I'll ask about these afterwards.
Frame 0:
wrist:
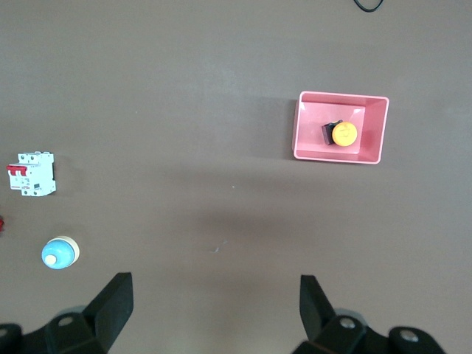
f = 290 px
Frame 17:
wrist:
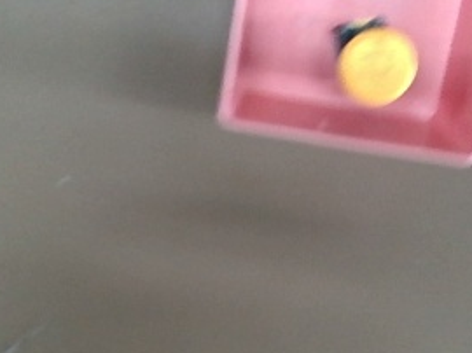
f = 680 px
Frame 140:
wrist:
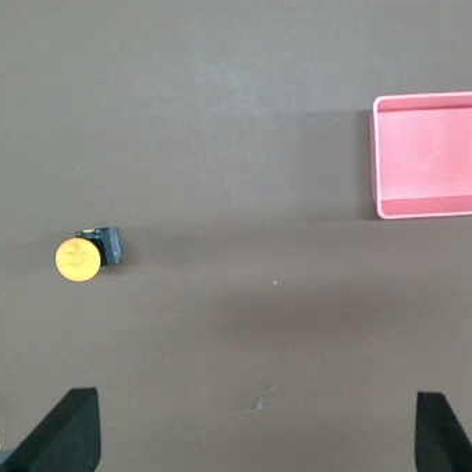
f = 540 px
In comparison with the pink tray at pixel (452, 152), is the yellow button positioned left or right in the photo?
Left

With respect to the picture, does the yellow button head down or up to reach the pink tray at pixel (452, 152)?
Up

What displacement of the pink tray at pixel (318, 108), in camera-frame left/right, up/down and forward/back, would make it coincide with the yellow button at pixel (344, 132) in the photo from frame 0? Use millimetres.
21 mm right / 55 mm down / 71 mm back

